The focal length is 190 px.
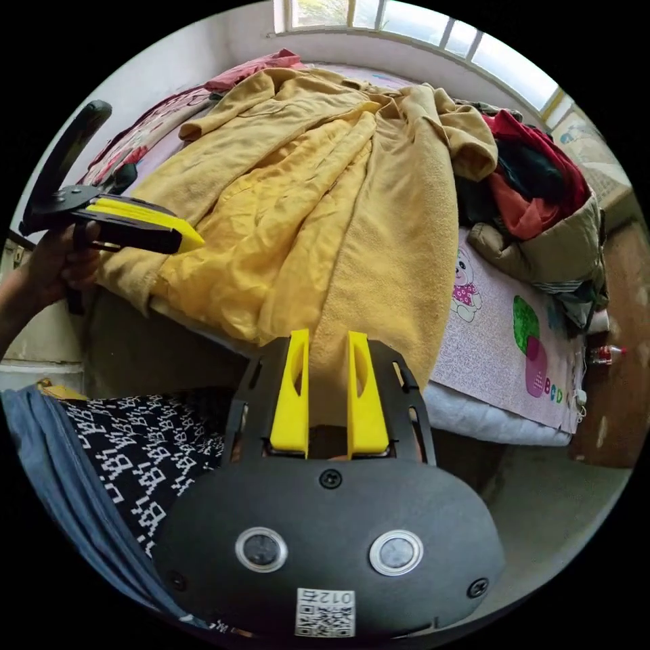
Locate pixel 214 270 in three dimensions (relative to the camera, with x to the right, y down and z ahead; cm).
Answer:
(-12.7, -6.8, 18.8)

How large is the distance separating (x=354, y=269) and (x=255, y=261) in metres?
0.114

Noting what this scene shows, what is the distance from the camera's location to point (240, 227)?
0.222 m

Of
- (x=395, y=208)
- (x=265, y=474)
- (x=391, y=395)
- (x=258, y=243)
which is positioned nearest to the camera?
(x=265, y=474)

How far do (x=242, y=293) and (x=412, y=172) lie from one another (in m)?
0.343

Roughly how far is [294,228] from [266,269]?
6.2cm

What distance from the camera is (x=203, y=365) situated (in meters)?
1.038

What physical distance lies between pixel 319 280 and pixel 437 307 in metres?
0.155

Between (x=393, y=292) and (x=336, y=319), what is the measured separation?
88 millimetres

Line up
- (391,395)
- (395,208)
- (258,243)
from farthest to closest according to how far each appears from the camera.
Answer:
(395,208) → (258,243) → (391,395)

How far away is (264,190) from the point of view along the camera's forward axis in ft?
0.850

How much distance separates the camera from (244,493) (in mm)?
39

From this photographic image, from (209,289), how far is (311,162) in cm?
31.0

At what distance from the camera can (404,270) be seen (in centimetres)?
23.8

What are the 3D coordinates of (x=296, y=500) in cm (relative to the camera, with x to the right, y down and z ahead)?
(-0.8, 4.6, 3.9)

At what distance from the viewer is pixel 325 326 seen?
0.196 metres

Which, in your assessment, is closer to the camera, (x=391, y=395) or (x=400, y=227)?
(x=391, y=395)

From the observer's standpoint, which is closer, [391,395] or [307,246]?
[391,395]

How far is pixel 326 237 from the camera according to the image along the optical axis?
0.214 meters

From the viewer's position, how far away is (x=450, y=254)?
0.710 ft

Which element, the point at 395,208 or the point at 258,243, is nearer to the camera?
the point at 258,243

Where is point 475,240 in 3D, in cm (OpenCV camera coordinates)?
(29.4, -17.6, 27.8)

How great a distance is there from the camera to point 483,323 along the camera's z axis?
26.6 cm
